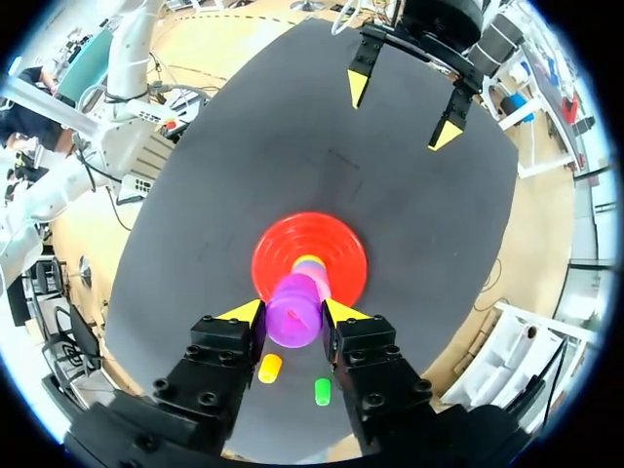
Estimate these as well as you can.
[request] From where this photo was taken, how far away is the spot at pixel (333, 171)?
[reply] approximately 307 millimetres
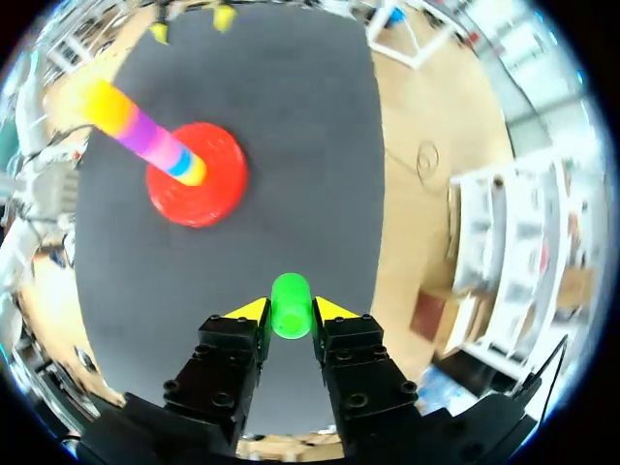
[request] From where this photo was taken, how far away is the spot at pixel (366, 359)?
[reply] approximately 67 millimetres
